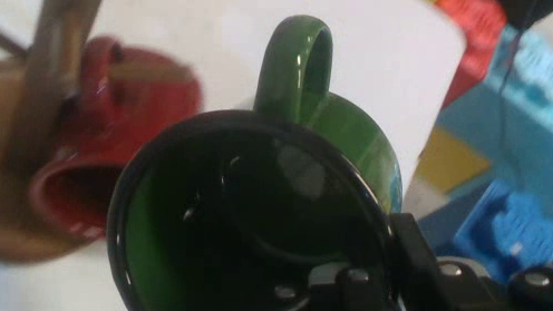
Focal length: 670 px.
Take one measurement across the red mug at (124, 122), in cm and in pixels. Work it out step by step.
Physical size ~ 12.1 cm
Edges: (79, 235), (153, 52)
Apparent size = sqrt((153 - 79)**2 + (235 - 52)**2) = 197 px
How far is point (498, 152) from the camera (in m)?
1.208
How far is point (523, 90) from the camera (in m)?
1.111
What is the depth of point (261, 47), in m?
0.599
